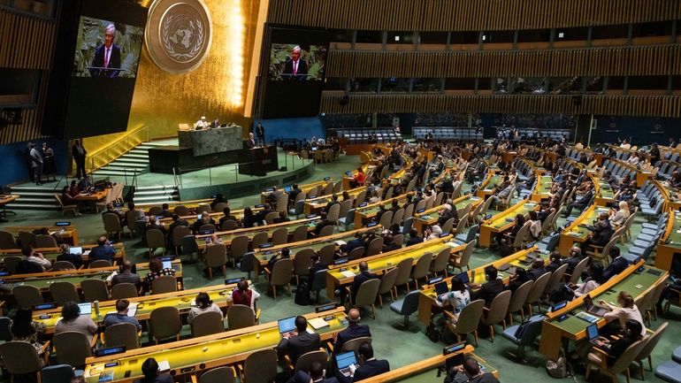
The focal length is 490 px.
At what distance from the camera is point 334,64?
31.8 meters

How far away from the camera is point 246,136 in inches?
1111

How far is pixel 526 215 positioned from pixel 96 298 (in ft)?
34.4

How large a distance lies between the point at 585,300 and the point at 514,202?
11.3m

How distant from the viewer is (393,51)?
3284cm

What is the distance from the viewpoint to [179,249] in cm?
1275

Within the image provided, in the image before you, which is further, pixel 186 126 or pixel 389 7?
pixel 389 7

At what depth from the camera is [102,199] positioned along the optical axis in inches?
634

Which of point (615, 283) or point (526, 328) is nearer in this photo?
point (526, 328)

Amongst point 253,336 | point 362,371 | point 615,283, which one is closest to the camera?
point 362,371

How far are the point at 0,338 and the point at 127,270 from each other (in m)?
2.07

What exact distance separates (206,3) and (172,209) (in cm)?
1392

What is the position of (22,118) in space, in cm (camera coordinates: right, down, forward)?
(-1025, -237, 1589)

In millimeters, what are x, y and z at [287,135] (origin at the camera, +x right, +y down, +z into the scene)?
(-3288, -3481, 30781)

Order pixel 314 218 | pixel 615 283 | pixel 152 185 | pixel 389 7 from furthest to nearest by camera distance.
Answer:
pixel 389 7
pixel 152 185
pixel 314 218
pixel 615 283

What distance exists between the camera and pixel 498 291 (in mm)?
7957

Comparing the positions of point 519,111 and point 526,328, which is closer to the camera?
point 526,328

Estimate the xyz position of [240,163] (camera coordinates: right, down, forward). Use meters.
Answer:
(-4.36, -1.23, 21.38)

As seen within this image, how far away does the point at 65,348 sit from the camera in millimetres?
6477

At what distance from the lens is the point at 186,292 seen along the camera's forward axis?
812cm

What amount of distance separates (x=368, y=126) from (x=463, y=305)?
1122 inches

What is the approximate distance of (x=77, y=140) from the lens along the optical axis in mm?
18672

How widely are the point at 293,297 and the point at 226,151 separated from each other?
13494mm
